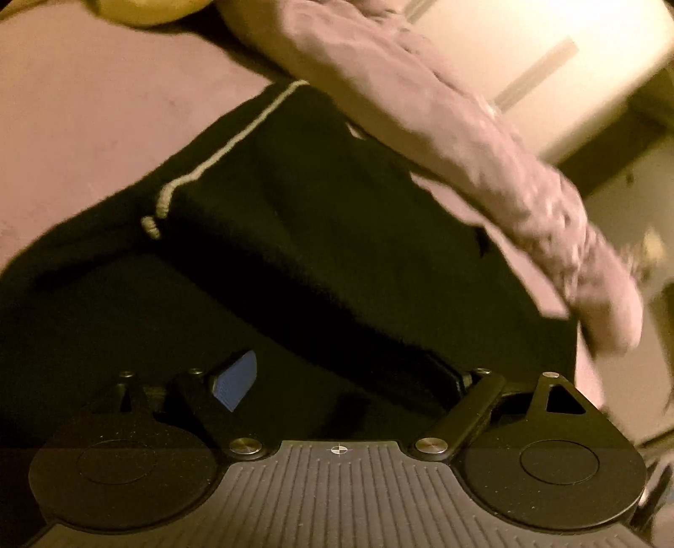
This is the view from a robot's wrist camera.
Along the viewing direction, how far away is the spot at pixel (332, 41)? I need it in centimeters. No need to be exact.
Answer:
30 cm
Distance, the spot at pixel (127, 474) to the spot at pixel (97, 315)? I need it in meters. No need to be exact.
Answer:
0.10 m
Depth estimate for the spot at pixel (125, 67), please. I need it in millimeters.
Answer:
199 mm
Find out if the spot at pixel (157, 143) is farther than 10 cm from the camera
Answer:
Yep
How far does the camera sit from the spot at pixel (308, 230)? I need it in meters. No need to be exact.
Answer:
0.20 m
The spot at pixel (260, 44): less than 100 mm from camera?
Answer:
Nope
